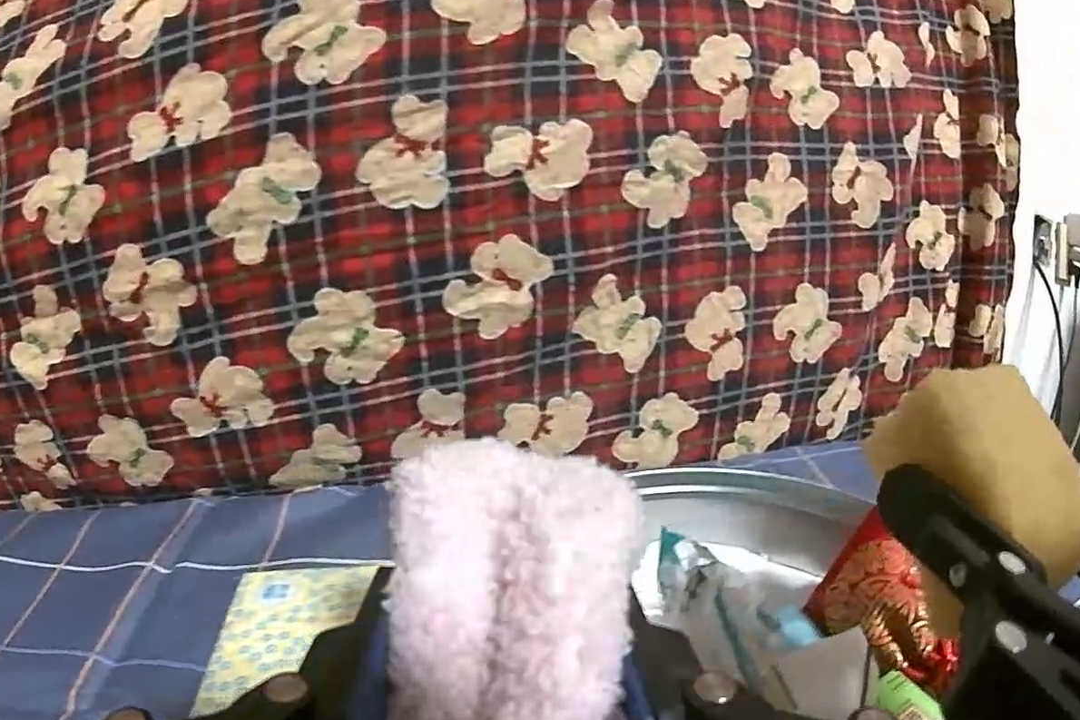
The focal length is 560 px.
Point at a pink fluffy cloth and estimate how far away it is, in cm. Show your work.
Position in the image: (513, 545)
Edges: (390, 626), (630, 635)
Size in the image = √((630 − 390)² + (635 − 626)²) = 240 px
Real size ≈ 4.3 cm
Depth = focal length × real size / size in the image = 560 × 4.3 / 240 = 10.0 cm
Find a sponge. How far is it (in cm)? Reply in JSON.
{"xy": [976, 426], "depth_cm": 9.6}
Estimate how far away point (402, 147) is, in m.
0.314
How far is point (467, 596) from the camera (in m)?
0.098
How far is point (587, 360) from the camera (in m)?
0.419
